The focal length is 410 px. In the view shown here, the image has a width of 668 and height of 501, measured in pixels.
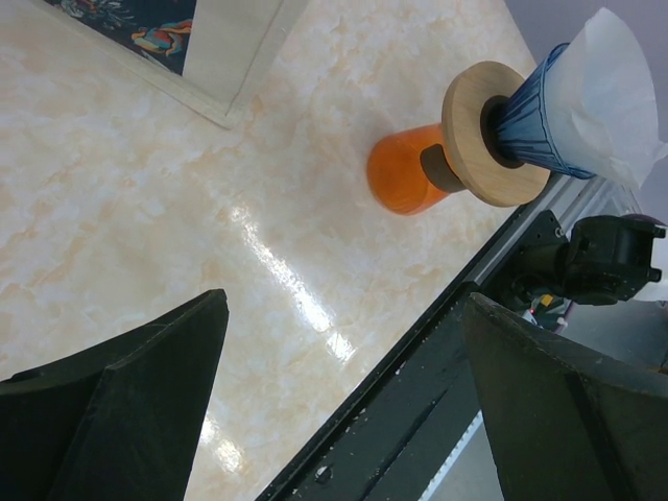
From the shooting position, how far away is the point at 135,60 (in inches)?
12.81

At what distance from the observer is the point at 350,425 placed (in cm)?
39.3

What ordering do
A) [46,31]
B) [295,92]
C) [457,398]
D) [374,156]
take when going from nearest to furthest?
[46,31] → [295,92] → [374,156] → [457,398]

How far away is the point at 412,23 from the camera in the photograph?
0.485m

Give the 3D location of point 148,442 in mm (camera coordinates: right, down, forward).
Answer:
(-44, 44, 92)

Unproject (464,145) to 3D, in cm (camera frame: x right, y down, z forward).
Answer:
(9.4, -7.9, 30.5)

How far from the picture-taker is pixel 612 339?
0.617 meters

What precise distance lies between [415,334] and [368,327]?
6.3 cm

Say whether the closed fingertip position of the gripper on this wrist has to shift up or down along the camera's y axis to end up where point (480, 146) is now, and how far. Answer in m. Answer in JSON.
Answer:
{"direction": "up", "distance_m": 0.099}

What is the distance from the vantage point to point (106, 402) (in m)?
0.077

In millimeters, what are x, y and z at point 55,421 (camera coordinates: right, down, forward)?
(-44, 27, 63)

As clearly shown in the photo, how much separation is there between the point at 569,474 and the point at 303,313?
12.38 inches

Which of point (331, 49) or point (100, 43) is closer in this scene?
point (100, 43)

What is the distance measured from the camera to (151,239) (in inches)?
12.80

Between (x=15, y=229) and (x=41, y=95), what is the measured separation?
0.330ft

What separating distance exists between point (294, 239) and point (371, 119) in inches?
6.37

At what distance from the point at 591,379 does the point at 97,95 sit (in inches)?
14.46

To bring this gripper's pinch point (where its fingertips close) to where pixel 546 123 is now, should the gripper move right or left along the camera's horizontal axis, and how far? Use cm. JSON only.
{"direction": "right", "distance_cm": 13.2}

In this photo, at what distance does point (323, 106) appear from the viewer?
1.356 feet

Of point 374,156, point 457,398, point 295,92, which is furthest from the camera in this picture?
point 457,398

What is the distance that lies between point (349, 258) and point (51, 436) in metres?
0.354

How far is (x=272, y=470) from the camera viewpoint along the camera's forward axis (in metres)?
0.355

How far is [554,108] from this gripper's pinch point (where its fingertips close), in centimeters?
20.0

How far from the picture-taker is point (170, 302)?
0.327 metres

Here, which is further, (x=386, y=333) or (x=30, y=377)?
(x=386, y=333)

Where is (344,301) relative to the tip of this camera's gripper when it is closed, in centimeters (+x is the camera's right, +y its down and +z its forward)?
(0.5, 3.0, 25.6)

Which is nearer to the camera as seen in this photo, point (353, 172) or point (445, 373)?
point (353, 172)
